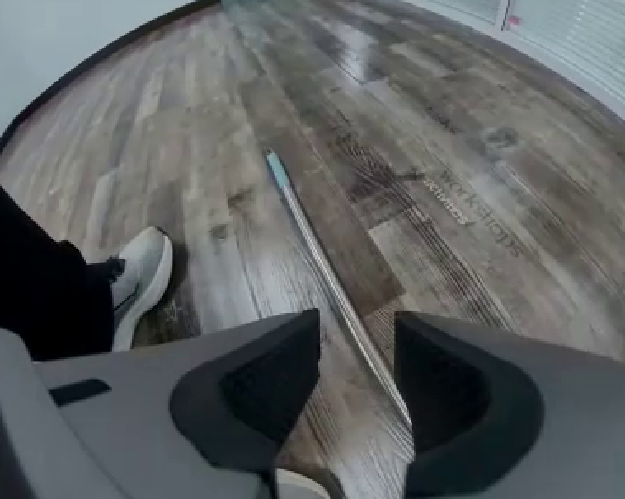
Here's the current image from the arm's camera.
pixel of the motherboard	motherboard not visible
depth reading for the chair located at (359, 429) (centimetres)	not in the image
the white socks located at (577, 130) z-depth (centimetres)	white socks not visible
